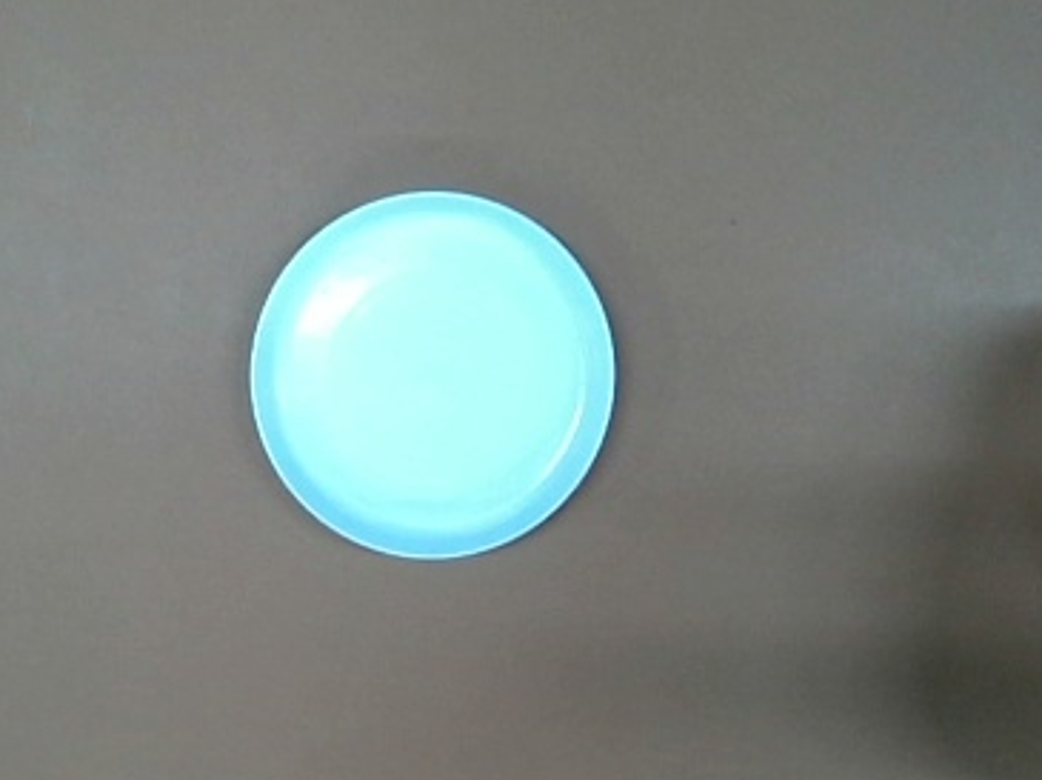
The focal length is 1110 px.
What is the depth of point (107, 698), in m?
0.620
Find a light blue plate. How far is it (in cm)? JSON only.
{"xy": [432, 350], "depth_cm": 57.4}
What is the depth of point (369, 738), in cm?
61.3
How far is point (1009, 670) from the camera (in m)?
0.583
